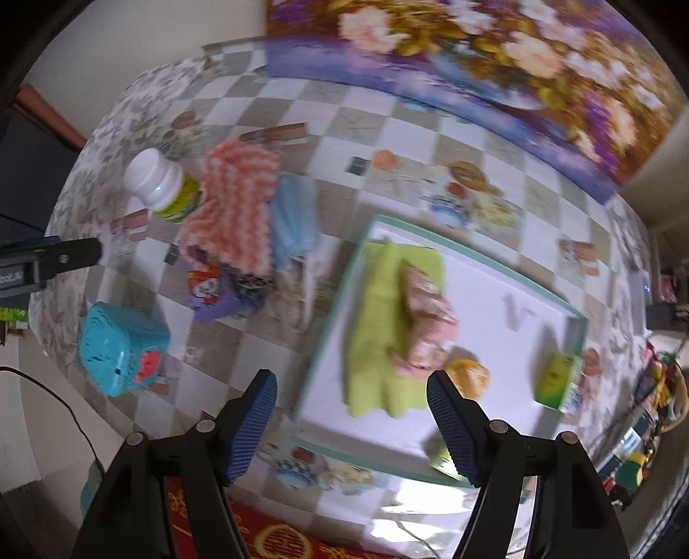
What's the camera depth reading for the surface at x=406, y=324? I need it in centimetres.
The distance from the camera to the surface at x=406, y=324 comes out to 23.9 cm.
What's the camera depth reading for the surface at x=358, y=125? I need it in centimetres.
The distance from the camera to the surface at x=358, y=125 comes out to 28.0 cm.
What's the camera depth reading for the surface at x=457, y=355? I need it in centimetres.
The distance from the camera to the surface at x=457, y=355 comes out to 25.5 cm.
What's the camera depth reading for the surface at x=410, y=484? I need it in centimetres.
The distance from the camera to the surface at x=410, y=484 comes out to 24.6 cm.
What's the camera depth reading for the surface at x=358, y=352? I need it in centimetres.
The distance from the camera to the surface at x=358, y=352 comes out to 23.4 cm.
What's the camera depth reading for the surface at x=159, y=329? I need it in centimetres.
The distance from the camera to the surface at x=159, y=329 comes out to 25.3 cm.
